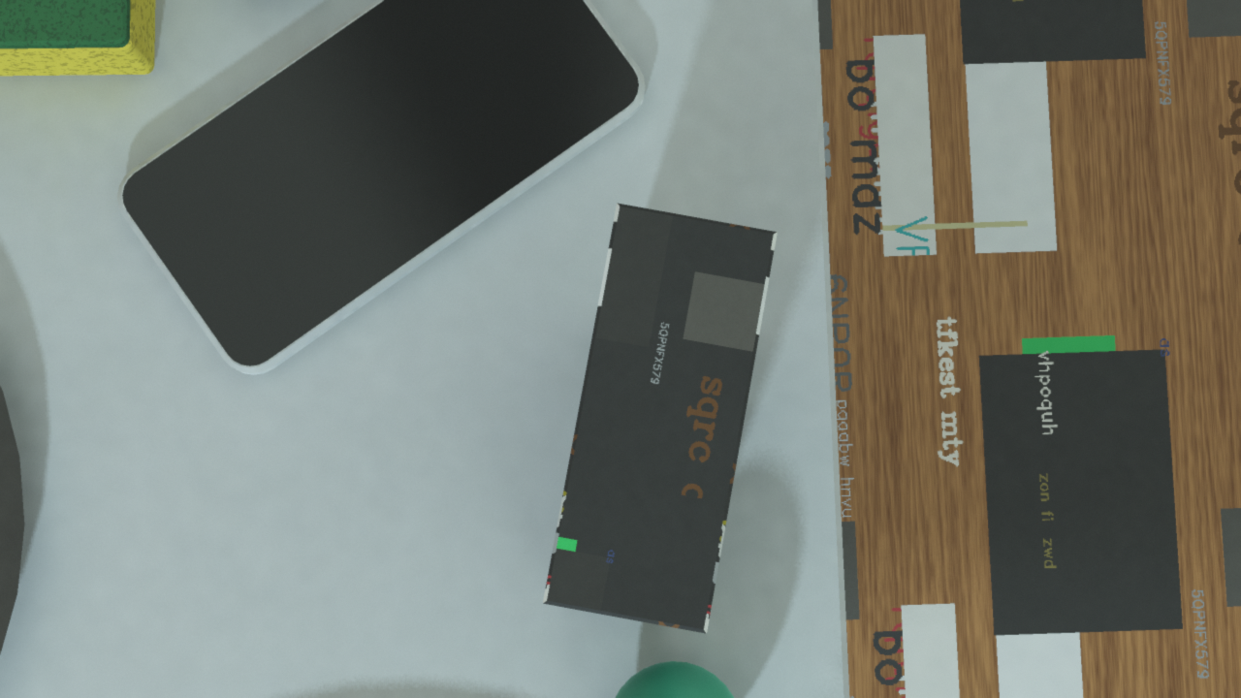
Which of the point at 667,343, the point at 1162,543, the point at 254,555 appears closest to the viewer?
the point at 667,343

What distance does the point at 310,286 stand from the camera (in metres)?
0.614

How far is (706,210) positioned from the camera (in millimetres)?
625

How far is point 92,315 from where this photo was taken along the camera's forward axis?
0.621 m

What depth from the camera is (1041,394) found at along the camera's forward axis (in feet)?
4.338

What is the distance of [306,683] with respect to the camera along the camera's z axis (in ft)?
1.997

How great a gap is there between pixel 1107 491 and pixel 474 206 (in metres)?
0.800

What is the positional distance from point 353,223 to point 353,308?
0.026m

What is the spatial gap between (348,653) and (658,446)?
0.206 meters

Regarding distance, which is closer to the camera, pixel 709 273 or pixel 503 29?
pixel 709 273

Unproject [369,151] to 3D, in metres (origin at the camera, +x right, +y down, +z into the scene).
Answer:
(-0.077, -0.061, 0.618)

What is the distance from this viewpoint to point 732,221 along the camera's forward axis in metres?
0.625

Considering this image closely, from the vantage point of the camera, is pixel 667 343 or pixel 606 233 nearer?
pixel 667 343

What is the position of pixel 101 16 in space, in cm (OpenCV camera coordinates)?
(-15.3, -9.8, 59.1)

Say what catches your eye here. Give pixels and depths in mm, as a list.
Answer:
- box (660, 418): 440 mm

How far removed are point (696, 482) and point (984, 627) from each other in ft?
2.977

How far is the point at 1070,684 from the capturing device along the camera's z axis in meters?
1.301

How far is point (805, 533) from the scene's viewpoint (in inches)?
24.18
